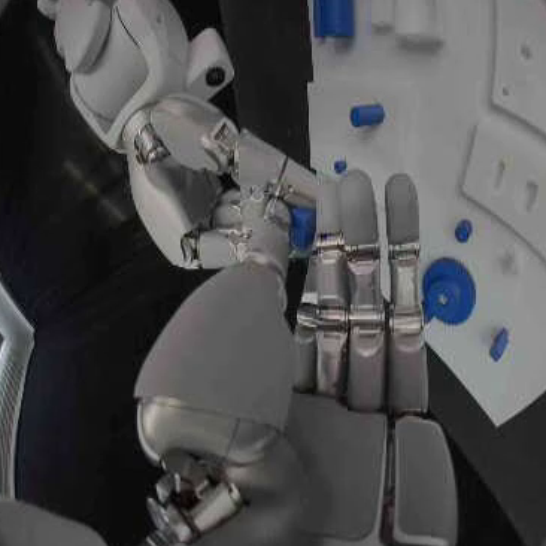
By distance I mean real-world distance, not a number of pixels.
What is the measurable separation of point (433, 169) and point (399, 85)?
0.226 ft

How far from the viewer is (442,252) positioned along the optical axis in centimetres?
16.4

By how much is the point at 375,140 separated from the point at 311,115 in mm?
112

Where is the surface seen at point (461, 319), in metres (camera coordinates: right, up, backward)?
(0.194, -0.039, -0.154)

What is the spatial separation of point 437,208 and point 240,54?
48.6cm

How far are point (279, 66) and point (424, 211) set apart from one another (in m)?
0.300

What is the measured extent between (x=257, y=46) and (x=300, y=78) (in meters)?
0.154

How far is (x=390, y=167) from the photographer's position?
0.178 meters

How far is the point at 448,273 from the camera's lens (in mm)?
154

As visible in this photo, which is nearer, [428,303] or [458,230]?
[458,230]

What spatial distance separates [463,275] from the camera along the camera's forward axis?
0.140m

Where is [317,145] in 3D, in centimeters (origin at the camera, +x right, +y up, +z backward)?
(6.2, 14.7, -26.9)

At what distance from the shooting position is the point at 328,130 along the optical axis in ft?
0.772

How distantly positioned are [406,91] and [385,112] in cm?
2.8

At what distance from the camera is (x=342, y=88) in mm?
188

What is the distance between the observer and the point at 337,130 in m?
0.222

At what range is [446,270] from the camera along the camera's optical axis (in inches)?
6.13

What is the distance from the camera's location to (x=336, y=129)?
22.3 centimetres

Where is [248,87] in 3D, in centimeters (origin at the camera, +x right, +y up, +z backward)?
(-6.1, 35.3, -41.1)

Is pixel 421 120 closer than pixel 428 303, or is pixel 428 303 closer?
pixel 421 120
